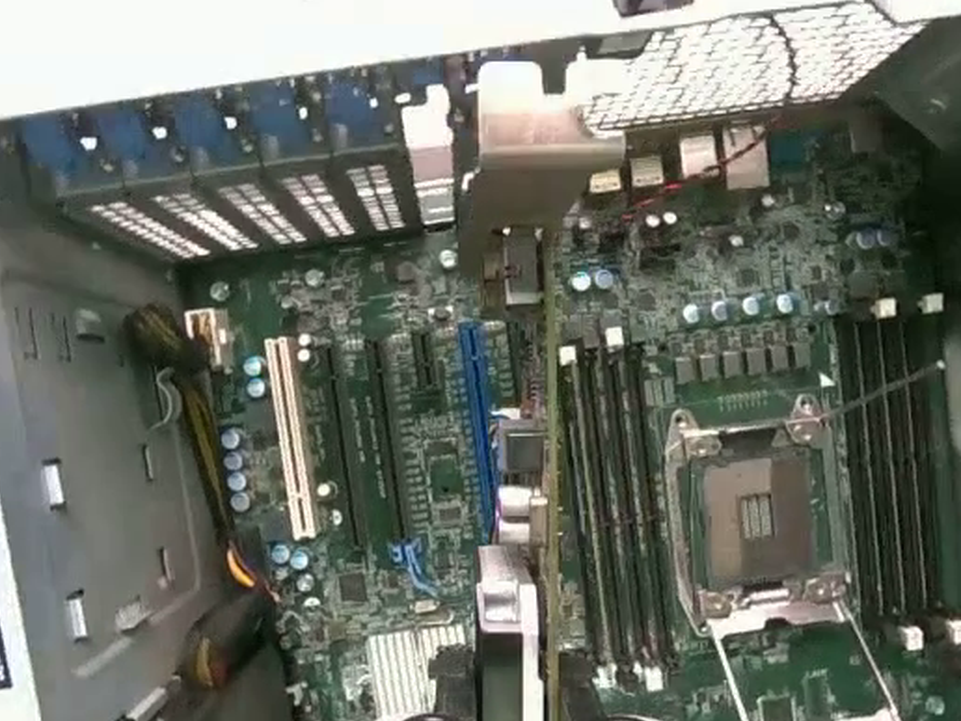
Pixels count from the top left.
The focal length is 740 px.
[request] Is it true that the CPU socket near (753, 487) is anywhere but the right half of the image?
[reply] no
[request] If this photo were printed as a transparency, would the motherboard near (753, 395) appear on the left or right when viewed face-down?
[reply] left
